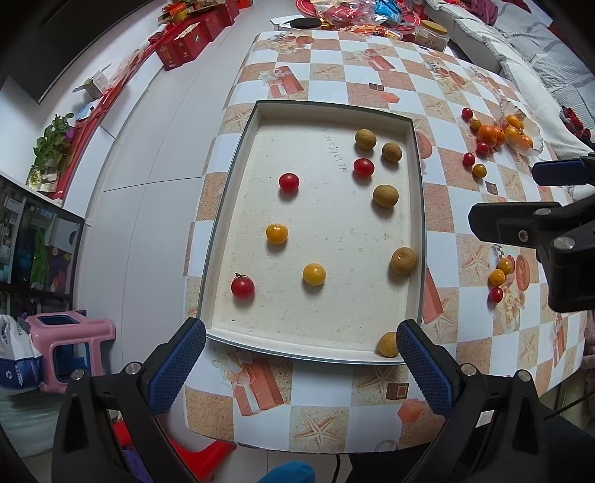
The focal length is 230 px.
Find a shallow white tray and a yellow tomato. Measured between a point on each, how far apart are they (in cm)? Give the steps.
Shallow white tray: pixel (337, 321), depth ~ 21.7 cm
Yellow tomato: pixel (315, 274), depth ~ 21.2 cm
Gap across the image ~ 5.3 cm
Depth gap = 21.7 - 21.2 = 0.5 cm
Total distance = sqrt(gap across the image**2 + depth gap**2) = sqrt(5.3**2 + 0.5**2) = 5.3 cm
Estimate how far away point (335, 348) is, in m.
0.21
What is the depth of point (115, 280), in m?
0.84
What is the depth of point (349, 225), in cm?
23.7
